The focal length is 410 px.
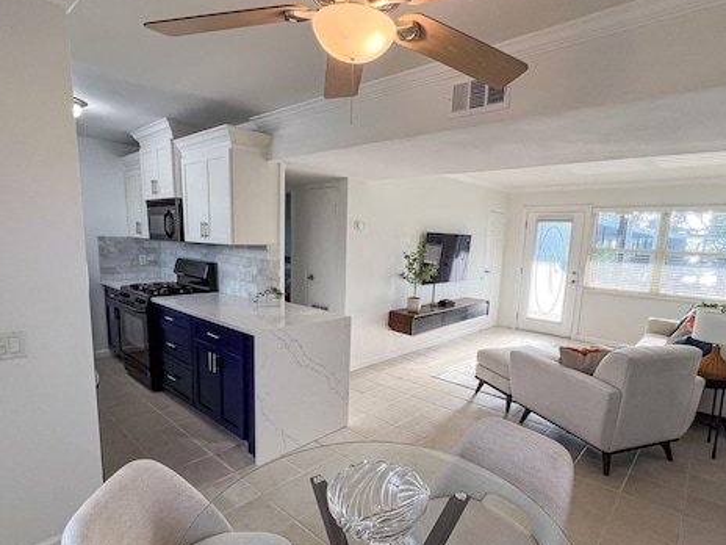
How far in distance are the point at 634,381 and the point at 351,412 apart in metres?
2.13

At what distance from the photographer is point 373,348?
487 centimetres

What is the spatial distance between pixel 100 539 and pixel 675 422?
10.6 ft

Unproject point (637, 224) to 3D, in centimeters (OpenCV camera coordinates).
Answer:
(395, -66, 577)

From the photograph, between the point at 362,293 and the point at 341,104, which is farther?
the point at 362,293

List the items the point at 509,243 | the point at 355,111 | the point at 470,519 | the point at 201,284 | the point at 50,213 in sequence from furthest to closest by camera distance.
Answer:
1. the point at 509,243
2. the point at 201,284
3. the point at 355,111
4. the point at 50,213
5. the point at 470,519

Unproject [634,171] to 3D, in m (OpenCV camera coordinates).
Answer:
(3.32, -1.21, 4.95)

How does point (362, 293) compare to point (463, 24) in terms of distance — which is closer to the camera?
point (463, 24)

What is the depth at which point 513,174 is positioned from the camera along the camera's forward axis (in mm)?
5520

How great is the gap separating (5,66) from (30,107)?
0.15 meters

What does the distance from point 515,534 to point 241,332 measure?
76.6 inches

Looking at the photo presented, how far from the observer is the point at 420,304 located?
5.11m

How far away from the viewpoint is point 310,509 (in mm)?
1841

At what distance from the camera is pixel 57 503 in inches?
74.8

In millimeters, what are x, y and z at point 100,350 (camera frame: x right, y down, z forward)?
(-3094, 942, 4868)

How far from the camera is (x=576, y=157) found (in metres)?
2.84

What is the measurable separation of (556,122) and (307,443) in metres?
2.55

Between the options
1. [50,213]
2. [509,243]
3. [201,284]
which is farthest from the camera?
[509,243]

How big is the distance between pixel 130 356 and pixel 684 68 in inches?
185

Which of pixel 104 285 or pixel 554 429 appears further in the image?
pixel 104 285

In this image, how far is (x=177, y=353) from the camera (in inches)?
136

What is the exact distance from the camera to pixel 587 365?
9.08 ft

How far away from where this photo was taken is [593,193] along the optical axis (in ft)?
20.0
